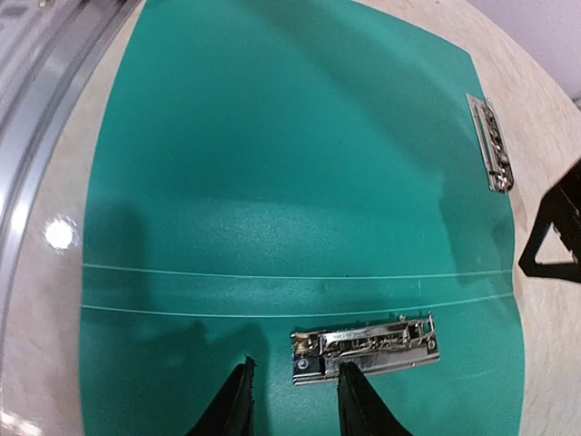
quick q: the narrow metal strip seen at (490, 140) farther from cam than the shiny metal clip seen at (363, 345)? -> Yep
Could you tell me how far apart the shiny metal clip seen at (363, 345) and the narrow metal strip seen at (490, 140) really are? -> Approximately 22.6 centimeters
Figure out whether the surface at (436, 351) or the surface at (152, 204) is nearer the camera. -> The surface at (152, 204)
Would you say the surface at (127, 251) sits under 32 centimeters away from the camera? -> Yep
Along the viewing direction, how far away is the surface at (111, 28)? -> Approximately 15.8 centimeters
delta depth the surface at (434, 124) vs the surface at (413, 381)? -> Approximately 5.0 centimeters
